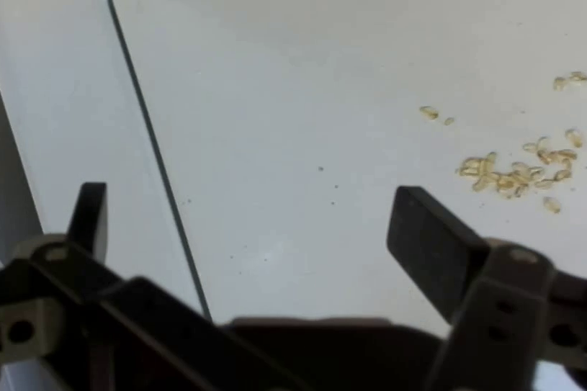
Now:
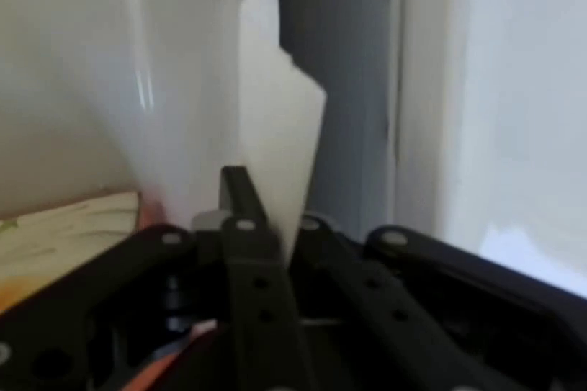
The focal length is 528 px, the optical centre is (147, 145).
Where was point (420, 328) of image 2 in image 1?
on the gripper
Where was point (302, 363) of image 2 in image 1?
on the gripper
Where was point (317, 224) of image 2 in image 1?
on the gripper
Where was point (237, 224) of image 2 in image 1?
on the gripper
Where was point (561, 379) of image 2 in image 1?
on the gripper
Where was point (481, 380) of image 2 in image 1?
on the gripper
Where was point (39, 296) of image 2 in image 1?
on the gripper
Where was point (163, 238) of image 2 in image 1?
on the gripper
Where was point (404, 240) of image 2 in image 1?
on the gripper
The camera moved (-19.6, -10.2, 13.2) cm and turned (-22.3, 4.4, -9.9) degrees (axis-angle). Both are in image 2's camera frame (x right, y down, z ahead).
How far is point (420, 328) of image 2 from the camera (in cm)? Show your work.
Match in image 1: it moves with the camera, so can't triangulate
Depth ≈ 8.5 cm
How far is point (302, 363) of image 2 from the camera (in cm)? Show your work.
Match in image 1: it moves with the camera, so can't triangulate
Depth ≈ 7.5 cm
